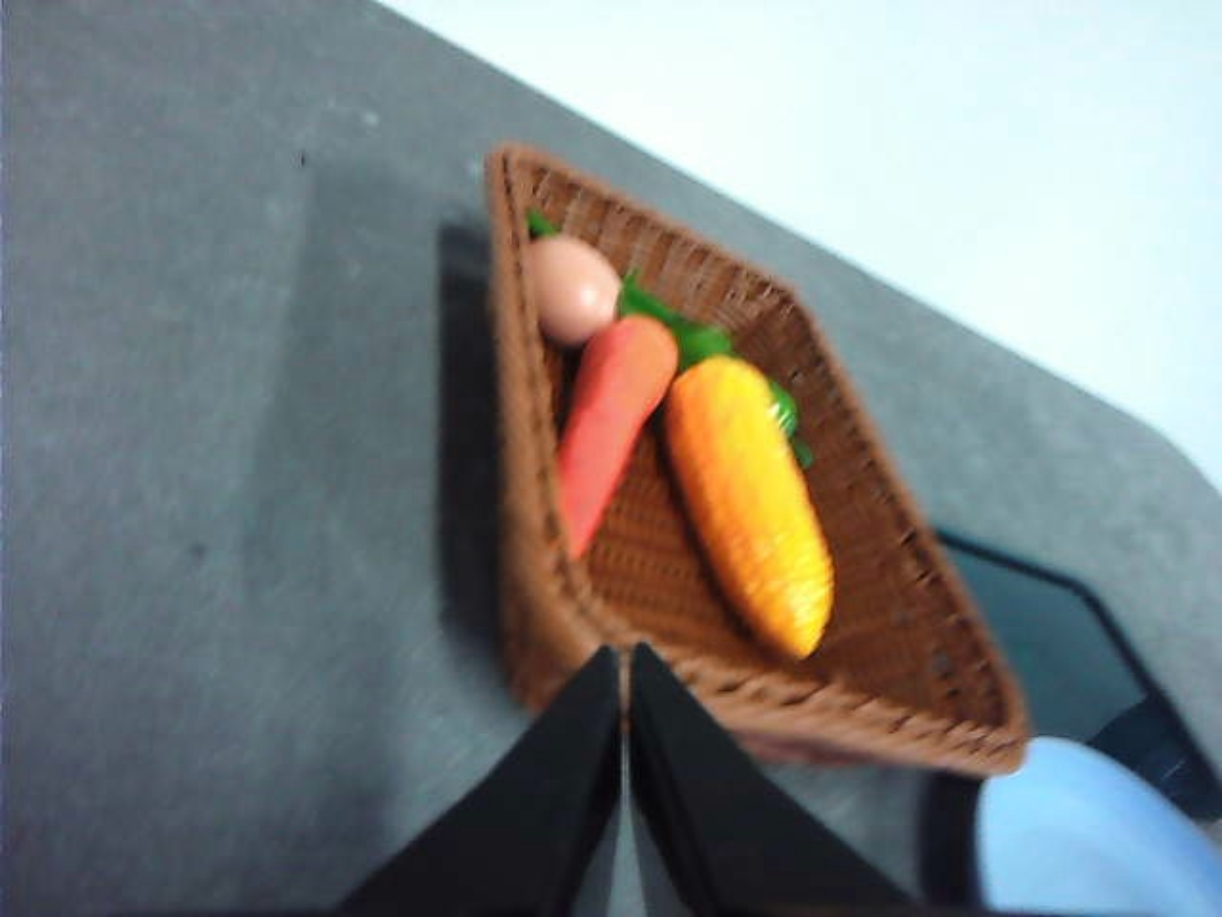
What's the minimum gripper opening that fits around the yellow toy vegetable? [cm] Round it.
5 cm, roughly.
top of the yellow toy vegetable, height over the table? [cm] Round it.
Its top is 6 cm up.
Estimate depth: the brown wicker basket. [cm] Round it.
33 cm or so.
